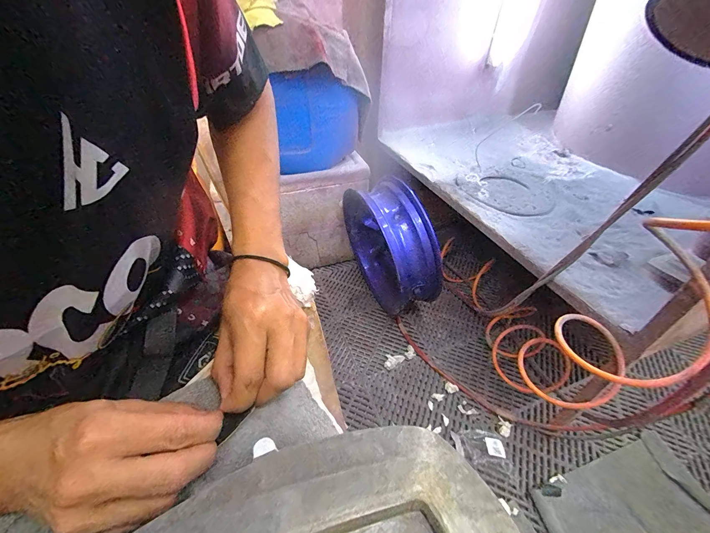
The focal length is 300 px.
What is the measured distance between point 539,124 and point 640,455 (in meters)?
1.081

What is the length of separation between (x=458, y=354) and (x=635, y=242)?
17.73 inches

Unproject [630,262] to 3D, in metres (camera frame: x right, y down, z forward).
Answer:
(0.514, -0.007, 0.567)

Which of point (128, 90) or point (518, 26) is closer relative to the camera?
point (128, 90)

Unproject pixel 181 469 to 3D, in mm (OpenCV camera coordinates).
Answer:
(-104, 122, 182)

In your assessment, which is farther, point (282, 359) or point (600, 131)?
point (600, 131)

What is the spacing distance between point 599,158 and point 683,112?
13.97 inches

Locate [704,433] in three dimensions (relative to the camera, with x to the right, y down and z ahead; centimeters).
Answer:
(74.4, 35.5, 64.7)

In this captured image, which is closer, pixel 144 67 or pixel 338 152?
pixel 144 67

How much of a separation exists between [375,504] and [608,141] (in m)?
1.261

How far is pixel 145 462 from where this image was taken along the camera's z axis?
7.02 inches

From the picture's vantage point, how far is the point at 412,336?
0.847 metres

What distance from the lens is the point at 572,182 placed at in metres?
0.839

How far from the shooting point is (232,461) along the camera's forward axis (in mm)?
217

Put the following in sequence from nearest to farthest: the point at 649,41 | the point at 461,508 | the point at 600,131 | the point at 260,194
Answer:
the point at 461,508 → the point at 260,194 → the point at 649,41 → the point at 600,131

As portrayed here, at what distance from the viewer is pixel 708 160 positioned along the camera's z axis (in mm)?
576

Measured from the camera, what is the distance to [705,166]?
0.595m

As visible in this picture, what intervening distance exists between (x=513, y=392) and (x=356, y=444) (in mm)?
694

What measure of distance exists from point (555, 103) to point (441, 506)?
1.427 m

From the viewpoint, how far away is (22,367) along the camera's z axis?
0.645 feet

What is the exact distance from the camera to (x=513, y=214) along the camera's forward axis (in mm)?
701

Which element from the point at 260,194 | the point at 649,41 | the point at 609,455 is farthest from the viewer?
the point at 649,41

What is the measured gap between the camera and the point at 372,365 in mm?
780
